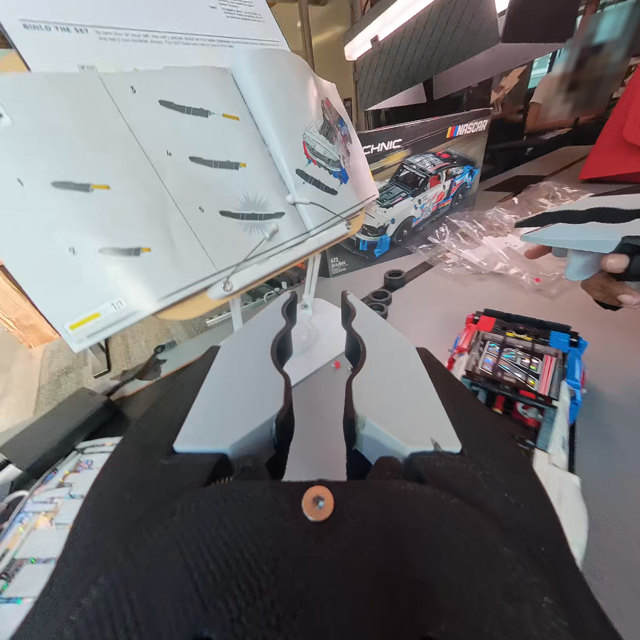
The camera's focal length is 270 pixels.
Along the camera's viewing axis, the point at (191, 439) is 6 cm out.
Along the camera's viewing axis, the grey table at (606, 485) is 23 cm out.
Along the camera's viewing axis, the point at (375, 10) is 38 cm out.
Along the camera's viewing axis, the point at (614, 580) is 18 cm out.
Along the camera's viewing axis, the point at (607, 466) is 24 cm out.
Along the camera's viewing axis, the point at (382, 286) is 55 cm out.
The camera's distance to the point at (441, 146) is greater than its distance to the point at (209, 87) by 26 cm.
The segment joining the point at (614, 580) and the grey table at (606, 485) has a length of 7 cm.
